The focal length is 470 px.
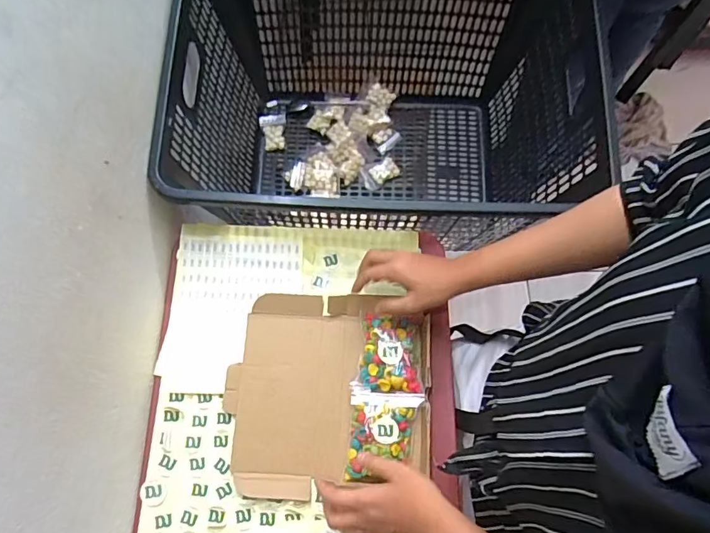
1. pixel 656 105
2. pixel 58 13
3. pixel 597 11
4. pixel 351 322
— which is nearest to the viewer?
pixel 58 13

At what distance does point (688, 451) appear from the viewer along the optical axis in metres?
0.20

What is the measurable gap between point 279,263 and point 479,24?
54.8 cm

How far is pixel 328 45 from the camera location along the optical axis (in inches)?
34.50

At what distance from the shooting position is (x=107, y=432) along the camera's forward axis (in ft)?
1.51

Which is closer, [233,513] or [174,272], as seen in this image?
[233,513]

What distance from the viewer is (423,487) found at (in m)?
0.43

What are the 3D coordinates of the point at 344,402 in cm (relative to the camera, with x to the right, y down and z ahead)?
(-1.4, 17.0, 57.6)

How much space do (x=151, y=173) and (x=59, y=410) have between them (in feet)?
0.96

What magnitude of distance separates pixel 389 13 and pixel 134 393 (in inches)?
28.06

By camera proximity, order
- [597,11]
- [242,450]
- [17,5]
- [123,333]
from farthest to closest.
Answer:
[597,11] > [242,450] > [123,333] > [17,5]

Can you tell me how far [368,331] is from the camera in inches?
23.07

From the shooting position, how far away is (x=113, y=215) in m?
0.48

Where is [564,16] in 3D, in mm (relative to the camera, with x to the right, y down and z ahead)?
(340, -406, 810)

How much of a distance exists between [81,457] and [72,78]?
34.0cm

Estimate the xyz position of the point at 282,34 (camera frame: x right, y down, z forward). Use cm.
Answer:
(-13.1, -40.6, 85.0)

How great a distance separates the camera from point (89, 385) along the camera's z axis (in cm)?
42.6

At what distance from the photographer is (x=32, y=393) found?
0.35 meters

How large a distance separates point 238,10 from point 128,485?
0.73 meters

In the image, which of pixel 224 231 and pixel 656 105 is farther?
pixel 656 105

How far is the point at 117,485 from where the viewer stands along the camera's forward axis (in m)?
0.48

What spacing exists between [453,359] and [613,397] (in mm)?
388

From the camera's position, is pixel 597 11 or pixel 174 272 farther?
pixel 597 11
